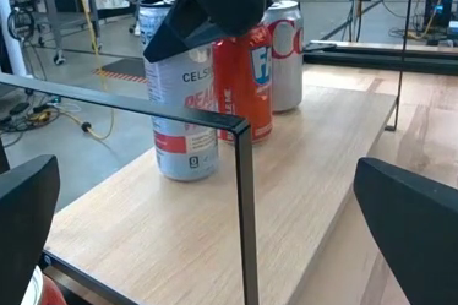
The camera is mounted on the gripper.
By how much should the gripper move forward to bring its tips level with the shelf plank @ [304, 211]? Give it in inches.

Something like 6 in.

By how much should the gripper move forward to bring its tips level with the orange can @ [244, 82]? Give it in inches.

Something like 11 in.

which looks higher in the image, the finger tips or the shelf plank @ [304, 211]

The finger tips are higher in the image.

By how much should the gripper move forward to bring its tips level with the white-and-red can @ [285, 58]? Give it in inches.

Something like 14 in.

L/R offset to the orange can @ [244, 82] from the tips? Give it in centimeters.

That's 6 cm right.

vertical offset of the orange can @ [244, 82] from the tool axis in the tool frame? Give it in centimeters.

You'd move 6 cm down.

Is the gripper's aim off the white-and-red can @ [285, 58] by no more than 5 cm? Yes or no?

no

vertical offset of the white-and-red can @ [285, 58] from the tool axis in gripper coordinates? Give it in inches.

It's 2 in down.

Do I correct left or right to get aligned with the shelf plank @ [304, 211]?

Right, I think.

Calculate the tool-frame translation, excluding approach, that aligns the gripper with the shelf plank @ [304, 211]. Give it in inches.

Go 3 in right and 5 in down.

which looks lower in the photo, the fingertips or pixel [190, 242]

Pixel [190, 242] is lower in the photo.

